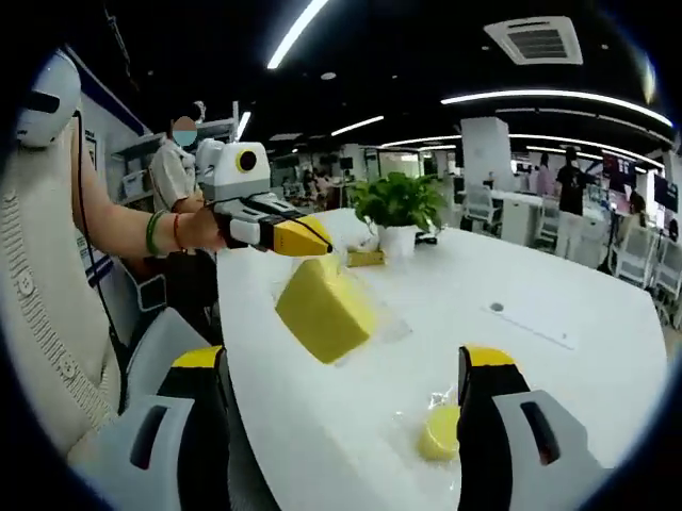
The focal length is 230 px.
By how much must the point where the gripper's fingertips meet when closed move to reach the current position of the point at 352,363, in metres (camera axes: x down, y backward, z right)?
(0.153, -0.255, 0.007)

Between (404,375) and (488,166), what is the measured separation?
541.7 centimetres

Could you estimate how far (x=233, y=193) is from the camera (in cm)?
22.0

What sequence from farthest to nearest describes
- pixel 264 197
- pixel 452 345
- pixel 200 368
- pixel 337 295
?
pixel 452 345 > pixel 264 197 > pixel 337 295 > pixel 200 368

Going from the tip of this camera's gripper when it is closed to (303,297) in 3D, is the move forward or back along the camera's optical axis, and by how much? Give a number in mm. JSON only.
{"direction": "forward", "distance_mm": 67}

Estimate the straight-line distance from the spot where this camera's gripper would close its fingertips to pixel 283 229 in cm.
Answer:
11.2

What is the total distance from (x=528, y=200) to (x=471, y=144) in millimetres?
2779

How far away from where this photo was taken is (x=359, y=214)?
87.4cm

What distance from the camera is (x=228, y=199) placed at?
21.9cm

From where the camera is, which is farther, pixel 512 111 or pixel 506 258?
pixel 512 111

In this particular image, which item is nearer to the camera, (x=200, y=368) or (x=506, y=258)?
(x=200, y=368)

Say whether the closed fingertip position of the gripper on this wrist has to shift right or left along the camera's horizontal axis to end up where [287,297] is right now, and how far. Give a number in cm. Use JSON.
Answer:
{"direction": "left", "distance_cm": 6.3}

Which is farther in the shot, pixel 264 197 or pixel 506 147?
pixel 506 147

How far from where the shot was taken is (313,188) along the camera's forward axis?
18.176 feet

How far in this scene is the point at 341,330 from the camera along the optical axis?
0.18 m

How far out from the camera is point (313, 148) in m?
5.51

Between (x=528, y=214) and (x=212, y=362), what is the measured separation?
3268 millimetres

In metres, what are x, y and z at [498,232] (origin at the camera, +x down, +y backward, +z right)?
(-0.285, -2.724, 2.282)

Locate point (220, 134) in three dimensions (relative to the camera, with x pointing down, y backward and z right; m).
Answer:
(-1.429, -2.171, -1.489)

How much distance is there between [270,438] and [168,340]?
22.5 centimetres

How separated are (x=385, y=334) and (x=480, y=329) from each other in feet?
0.71

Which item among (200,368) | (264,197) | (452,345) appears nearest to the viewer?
(200,368)

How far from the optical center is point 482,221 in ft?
9.65

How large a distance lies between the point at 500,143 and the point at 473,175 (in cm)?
109.4

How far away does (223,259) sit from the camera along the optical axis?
3.323ft

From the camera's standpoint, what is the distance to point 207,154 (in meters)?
0.20

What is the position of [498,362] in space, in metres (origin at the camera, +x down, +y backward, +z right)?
(0.049, -0.073, 0.069)
